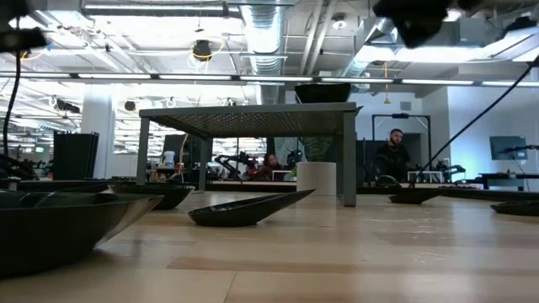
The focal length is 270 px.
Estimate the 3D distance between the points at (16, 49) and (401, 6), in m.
0.363
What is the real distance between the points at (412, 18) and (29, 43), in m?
0.368
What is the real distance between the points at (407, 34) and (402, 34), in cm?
0.6
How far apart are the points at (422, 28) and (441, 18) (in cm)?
6.3
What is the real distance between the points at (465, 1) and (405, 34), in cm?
7.3
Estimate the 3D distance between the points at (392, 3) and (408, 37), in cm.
11.9
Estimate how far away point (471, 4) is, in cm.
26.3
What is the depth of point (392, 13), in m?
0.252
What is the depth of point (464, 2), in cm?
26.8
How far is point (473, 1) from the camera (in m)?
0.259
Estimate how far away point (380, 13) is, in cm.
24.9
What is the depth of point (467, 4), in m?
0.266
